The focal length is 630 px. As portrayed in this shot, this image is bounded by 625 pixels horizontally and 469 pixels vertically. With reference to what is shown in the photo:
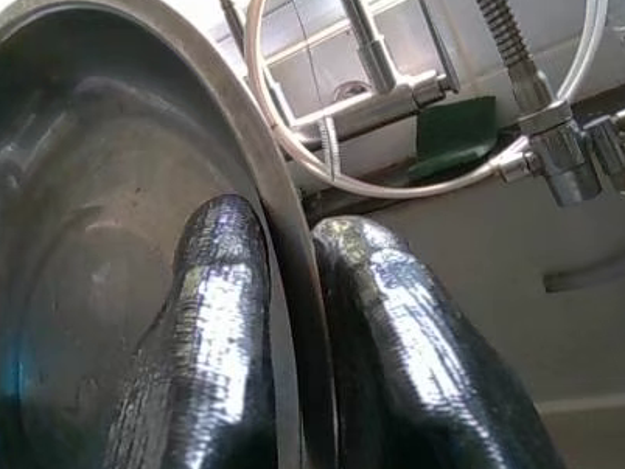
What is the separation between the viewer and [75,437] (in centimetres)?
18.1

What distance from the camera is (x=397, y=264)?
7.8cm

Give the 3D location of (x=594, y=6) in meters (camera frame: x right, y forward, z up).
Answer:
(0.188, 0.430, 0.153)

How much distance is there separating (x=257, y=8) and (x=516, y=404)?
0.47 meters

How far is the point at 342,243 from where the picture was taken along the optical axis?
3.37 inches

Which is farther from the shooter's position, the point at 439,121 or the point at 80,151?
the point at 439,121

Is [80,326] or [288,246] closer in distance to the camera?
[288,246]

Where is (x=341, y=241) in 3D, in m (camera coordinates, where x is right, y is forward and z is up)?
(0.004, 0.086, -0.001)

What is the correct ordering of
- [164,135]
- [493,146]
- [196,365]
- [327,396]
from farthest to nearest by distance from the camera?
[493,146] > [164,135] > [327,396] > [196,365]

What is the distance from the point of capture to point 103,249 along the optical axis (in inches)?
6.91

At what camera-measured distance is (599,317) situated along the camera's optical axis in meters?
0.49

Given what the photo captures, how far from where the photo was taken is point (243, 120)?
0.10 metres

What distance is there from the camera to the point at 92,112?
170mm

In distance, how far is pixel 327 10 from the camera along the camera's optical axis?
1.666 ft

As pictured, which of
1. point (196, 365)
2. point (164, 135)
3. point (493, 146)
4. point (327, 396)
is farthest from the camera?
point (493, 146)

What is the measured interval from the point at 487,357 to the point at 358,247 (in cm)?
2.4

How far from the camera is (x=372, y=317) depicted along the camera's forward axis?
0.07 meters

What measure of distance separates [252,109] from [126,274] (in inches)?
3.34

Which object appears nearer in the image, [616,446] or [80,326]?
[80,326]

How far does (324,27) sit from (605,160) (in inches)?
10.70

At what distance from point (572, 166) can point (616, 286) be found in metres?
0.19

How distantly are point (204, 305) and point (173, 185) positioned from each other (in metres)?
0.09

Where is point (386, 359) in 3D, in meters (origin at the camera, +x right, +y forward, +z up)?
(0.007, 0.064, -0.013)
